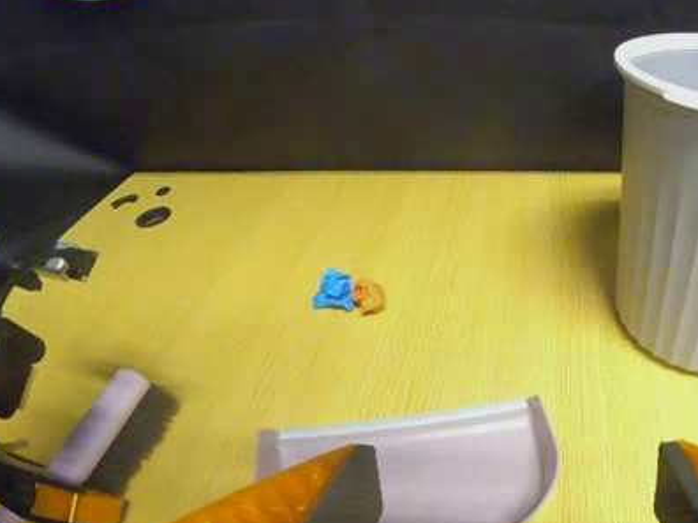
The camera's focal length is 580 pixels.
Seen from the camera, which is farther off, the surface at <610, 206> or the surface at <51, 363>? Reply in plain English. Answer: In terms of distance to the camera, between the surface at <610, 206> and the surface at <51, 363> the larger belongs to the surface at <610, 206>.
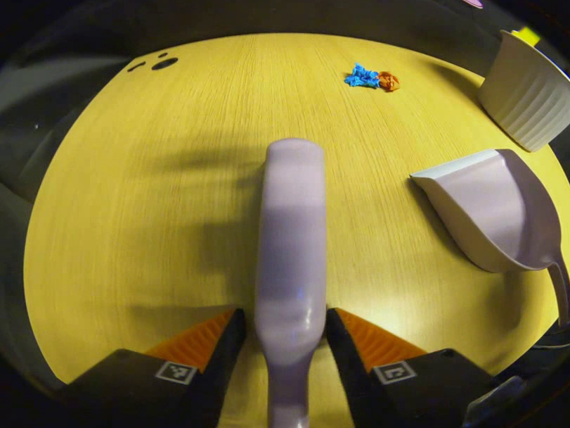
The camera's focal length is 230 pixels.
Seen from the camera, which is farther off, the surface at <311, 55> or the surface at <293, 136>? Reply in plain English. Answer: In terms of distance to the camera, between the surface at <311, 55> and the surface at <293, 136> the larger belongs to the surface at <311, 55>.
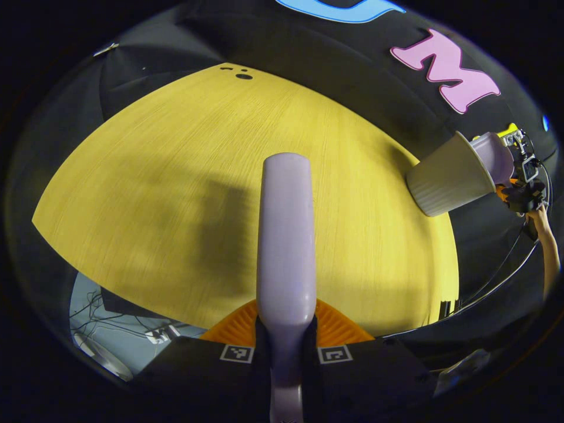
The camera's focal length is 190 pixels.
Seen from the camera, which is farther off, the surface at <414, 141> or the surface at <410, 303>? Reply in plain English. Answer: In terms of distance to the camera, between the surface at <414, 141> and the surface at <410, 303> the larger belongs to the surface at <414, 141>.
